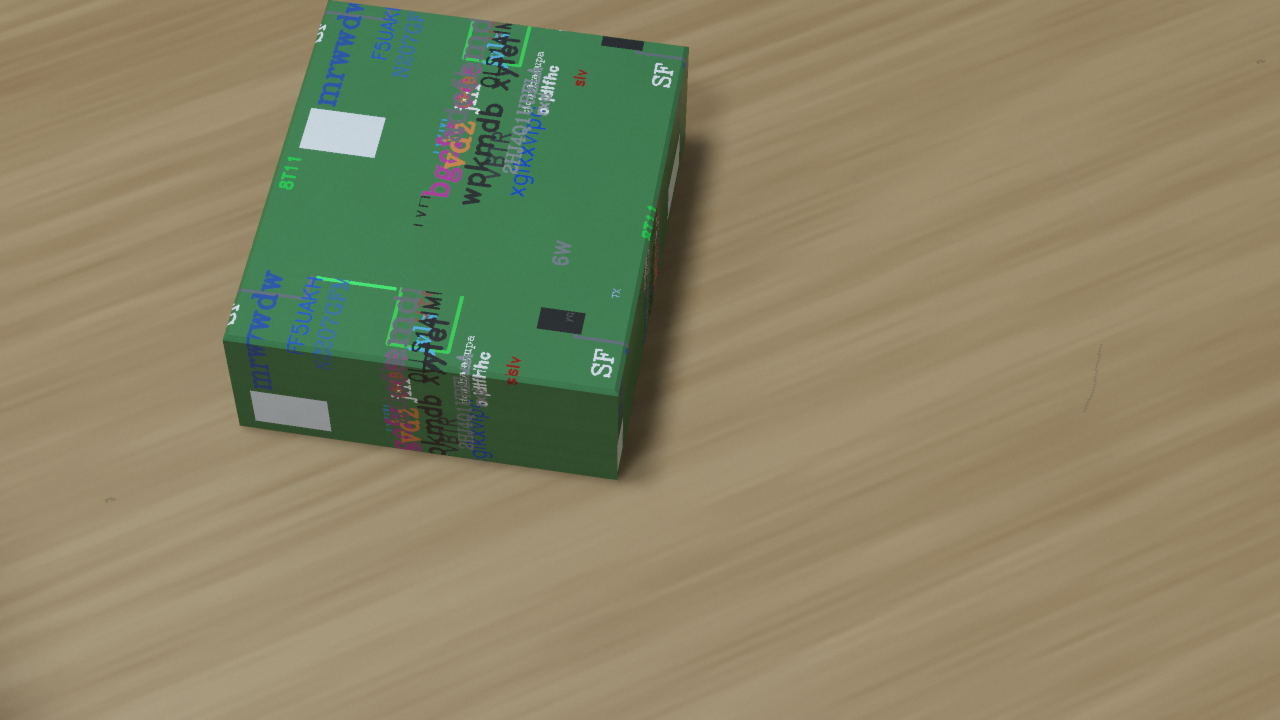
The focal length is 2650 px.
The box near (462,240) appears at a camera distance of 483 millimeters.
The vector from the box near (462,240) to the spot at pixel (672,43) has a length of 89 millimeters.
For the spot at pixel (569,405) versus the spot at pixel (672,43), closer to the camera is the spot at pixel (569,405).
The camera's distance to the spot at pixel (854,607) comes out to 474 millimeters.
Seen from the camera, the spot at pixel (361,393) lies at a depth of 477 millimeters.
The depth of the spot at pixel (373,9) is 515 millimeters.
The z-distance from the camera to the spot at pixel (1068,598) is 475 millimeters.
